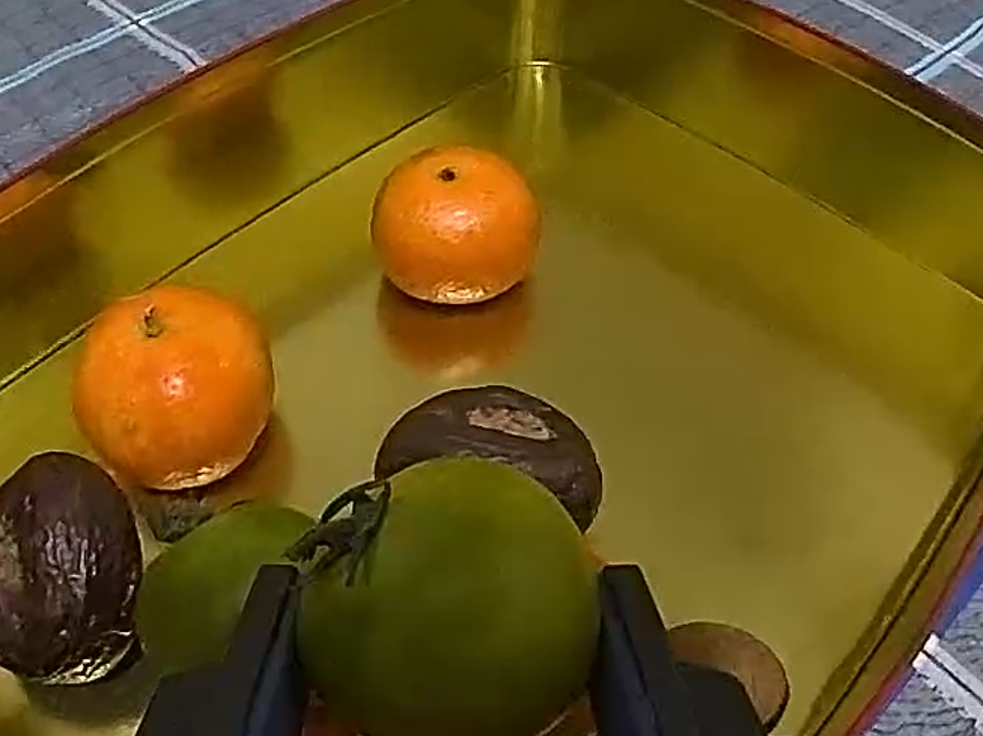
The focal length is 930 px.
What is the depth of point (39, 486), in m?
0.15
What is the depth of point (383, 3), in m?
0.22
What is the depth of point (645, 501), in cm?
17.8
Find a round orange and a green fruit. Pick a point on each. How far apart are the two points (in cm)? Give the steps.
Round orange: pixel (176, 369), depth ~ 16.4 cm
Green fruit: pixel (452, 599), depth ~ 9.6 cm
Gap across the image ~ 5.4 cm
Depth gap = 16.4 - 9.6 = 6.8 cm
Total distance = sqrt(gap across the image**2 + depth gap**2) = sqrt(5.4**2 + 6.8**2) = 8.7 cm
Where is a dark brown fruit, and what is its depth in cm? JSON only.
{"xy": [51, 580], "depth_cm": 14.0}
